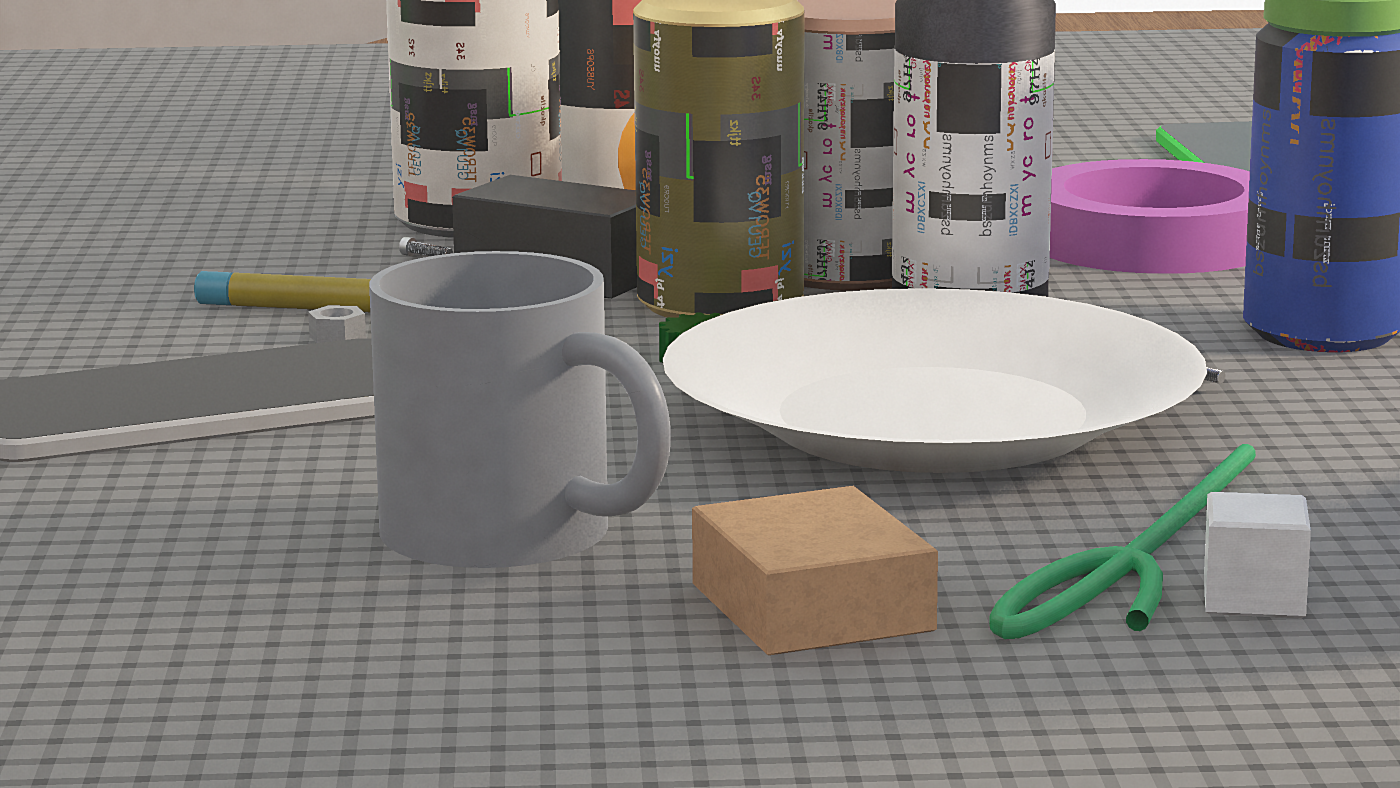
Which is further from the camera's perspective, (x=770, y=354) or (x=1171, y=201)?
(x=1171, y=201)

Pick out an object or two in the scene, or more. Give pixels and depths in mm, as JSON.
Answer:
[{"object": "block", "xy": [1256, 555], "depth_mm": 879}]

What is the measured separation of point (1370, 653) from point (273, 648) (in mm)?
309

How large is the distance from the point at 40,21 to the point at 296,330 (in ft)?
12.12

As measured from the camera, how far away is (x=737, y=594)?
87.6cm

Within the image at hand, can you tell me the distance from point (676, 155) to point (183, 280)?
0.23m

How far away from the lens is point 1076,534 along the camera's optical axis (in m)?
0.95

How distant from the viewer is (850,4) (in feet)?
4.05

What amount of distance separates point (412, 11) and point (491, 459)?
1.384 feet

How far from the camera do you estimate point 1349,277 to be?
44.42 inches

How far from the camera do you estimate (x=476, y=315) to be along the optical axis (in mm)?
905

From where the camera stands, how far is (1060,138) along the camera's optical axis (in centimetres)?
150.2

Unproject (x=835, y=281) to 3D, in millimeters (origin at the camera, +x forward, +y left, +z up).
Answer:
(1228, -54, 45)

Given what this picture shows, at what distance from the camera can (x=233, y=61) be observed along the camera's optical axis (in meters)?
1.71

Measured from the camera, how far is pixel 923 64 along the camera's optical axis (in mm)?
1150

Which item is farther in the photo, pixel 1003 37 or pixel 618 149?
pixel 618 149

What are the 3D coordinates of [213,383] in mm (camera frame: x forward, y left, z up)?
(1087, 173, 4)

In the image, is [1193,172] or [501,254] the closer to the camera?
[501,254]
